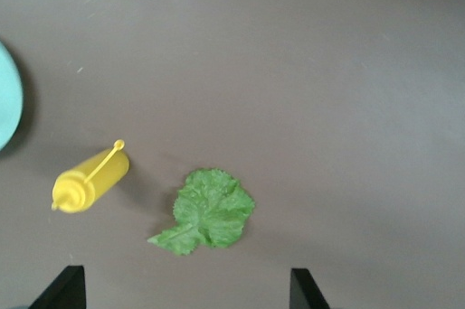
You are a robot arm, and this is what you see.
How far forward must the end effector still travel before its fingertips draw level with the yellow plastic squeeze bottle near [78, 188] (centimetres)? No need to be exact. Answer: 22 centimetres
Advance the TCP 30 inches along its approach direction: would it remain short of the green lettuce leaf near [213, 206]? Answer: no
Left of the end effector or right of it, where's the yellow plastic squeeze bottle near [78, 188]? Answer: left
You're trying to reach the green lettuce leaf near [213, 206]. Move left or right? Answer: right
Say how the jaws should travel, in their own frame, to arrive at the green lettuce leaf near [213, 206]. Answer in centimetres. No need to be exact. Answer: right: 1 centimetre; down: 7 centimetres; forward: 35 centimetres
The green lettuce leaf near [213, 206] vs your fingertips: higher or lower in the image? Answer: higher
